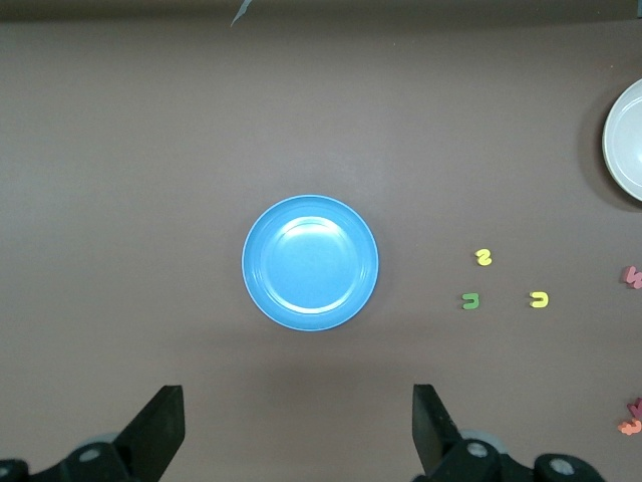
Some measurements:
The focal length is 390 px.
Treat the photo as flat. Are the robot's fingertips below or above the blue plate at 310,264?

below

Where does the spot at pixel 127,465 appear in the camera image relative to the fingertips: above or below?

below

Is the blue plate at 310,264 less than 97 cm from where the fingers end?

yes

